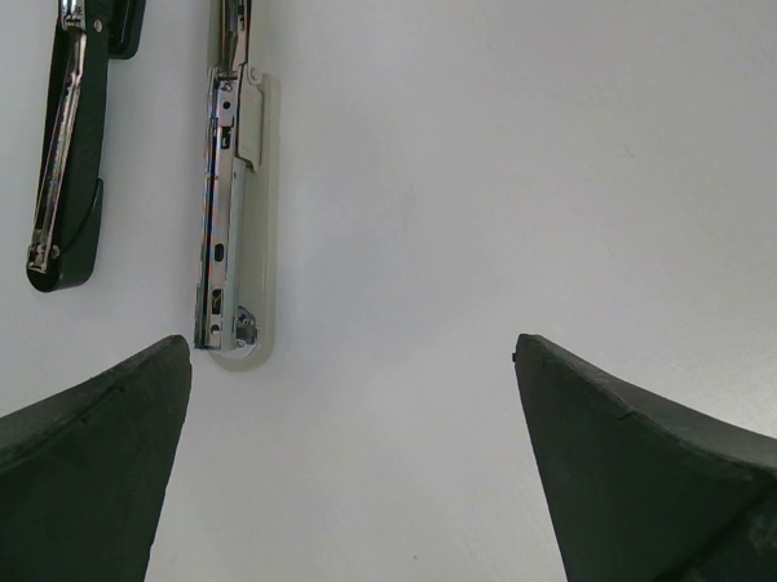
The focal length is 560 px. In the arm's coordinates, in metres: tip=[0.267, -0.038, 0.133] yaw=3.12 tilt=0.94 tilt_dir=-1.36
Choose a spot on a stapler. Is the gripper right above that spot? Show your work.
Stapler: at (98, 1)
Going straight down, the gripper lands at: (432, 325)
Gap right in the image ≈ -0.167 m
Gap up in the image ≈ 0.166 m
Image right, in the arm's axes = (cos(yaw), sin(yaw)) = (cos(3.12), sin(3.12)) = (-1.000, 0.022)
Image up, in the arm's axes = (-sin(yaw), cos(yaw)) = (-0.022, -1.000)
Move = gap right · image right + gap up · image up = -0.167 · (-1.000, 0.022) + 0.166 · (-0.022, -1.000) = (0.163, -0.170) m
Goal = tip + move = (0.267, -0.038) + (0.163, -0.170) = (0.430, -0.208) m
Length of the move = √(0.163² + (-0.170)²) = 0.236 m
Lined up (within 0.02 m)? 0.236 ≥ 0.02, so no
